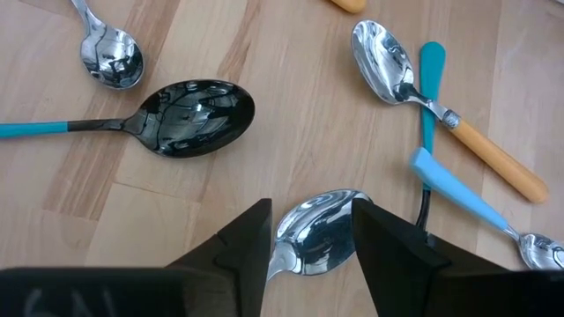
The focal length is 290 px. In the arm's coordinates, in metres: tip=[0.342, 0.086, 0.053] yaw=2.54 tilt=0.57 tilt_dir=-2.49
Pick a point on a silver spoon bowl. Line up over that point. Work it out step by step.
Silver spoon bowl: pixel (319, 223)
Where the gripper would land: (283, 209)
Error right in the image: about 0.018 m
Error up in the image: about -0.007 m
Image right, in the arm's axes = (cos(yaw), sin(yaw)) = (cos(2.54), sin(2.54)) = (-0.824, 0.566)
Image up, in the arm's axes = (-sin(yaw), cos(yaw)) = (-0.566, -0.824)
Move = error right * image right + error up * image up = 0.018 * (-0.824, 0.566) + (-0.007) * (-0.566, -0.824) = (-0.011, 0.016) m
Goal = tip + move = (0.342, 0.086) + (-0.011, 0.016) = (0.331, 0.102) m
Length of the move = sqrt((-0.011)^2 + 0.016^2) = 0.019 m
Lined up before moving (within 0.02 m)? 0.019 < 0.02, so yes
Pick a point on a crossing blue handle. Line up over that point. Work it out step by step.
Crossing blue handle: pixel (430, 79)
Where the gripper would land: (283, 209)
Error right in the image: about 0.109 m
Error up in the image: about 0.093 m
Image right, in the arm's axes = (cos(yaw), sin(yaw)) = (cos(2.54), sin(2.54)) = (-0.824, 0.566)
Image up, in the arm's axes = (-sin(yaw), cos(yaw)) = (-0.566, -0.824)
Move = error right * image right + error up * image up = 0.109 * (-0.824, 0.566) + 0.093 * (-0.566, -0.824) = (-0.142, -0.015) m
Goal = tip + move = (0.342, 0.086) + (-0.142, -0.015) = (0.200, 0.071) m
Length of the move = sqrt((-0.142)^2 + (-0.015)^2) = 0.143 m
Lined up before moving (within 0.02 m)? 0.143 >= 0.02, so no
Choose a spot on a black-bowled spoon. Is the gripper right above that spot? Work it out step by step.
Black-bowled spoon: pixel (190, 118)
Where the gripper would land: (283, 209)
Error right in the image: about -0.051 m
Error up in the image: about 0.045 m
Image right, in the arm's axes = (cos(yaw), sin(yaw)) = (cos(2.54), sin(2.54)) = (-0.824, 0.566)
Image up, in the arm's axes = (-sin(yaw), cos(yaw)) = (-0.566, -0.824)
Move = error right * image right + error up * image up = -0.051 * (-0.824, 0.566) + 0.045 * (-0.566, -0.824) = (0.017, -0.066) m
Goal = tip + move = (0.342, 0.086) + (0.017, -0.066) = (0.359, 0.020) m
Length of the move = sqrt(0.017^2 + (-0.066)^2) = 0.068 m
Lined up (within 0.02 m)? 0.068 >= 0.02, so no
